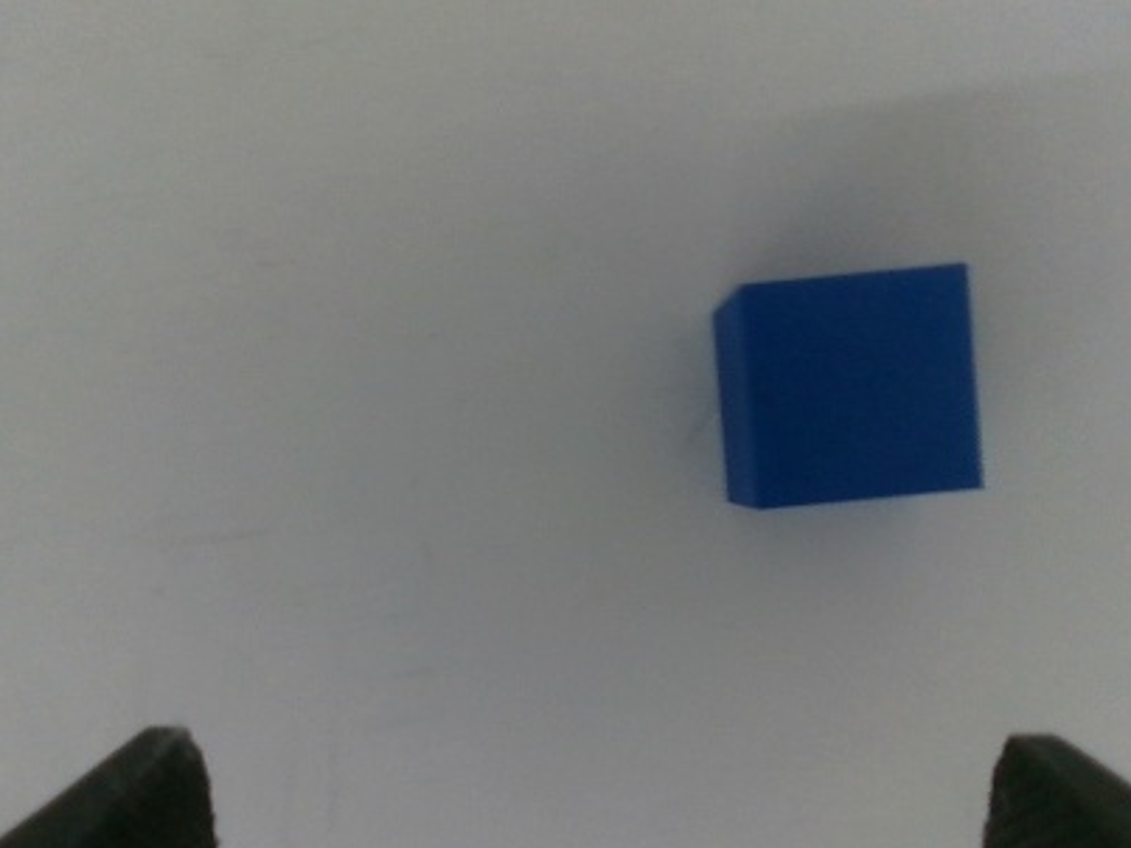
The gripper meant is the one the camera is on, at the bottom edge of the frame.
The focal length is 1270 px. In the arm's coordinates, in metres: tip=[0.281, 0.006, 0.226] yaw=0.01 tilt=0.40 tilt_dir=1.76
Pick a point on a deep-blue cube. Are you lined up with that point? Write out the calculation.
Deep-blue cube: at (843, 346)
Going straight down, the gripper lands at: (619, 638)
Offset right in the image ≈ 0.047 m
Offset up in the image ≈ 0.067 m
Image right, in the arm's axes = (cos(yaw), sin(yaw)) = (cos(0.01), sin(0.01)) = (1.000, 0.010)
Image up, in the arm's axes = (-sin(yaw), cos(yaw)) = (-0.010, 1.000)
Move = offset right × image right + offset up × image up = 0.047 × (1.000, 0.010) + 0.067 × (-0.010, 1.000) = (0.046, 0.067) m
Target = tip + move = (0.281, 0.006) + (0.046, 0.067) = (0.327, 0.073) m
Distance to move = √(0.046² + 0.067²) = 0.081 m
Lined up (within 0.02 m)? 0.081 ≥ 0.02, so no
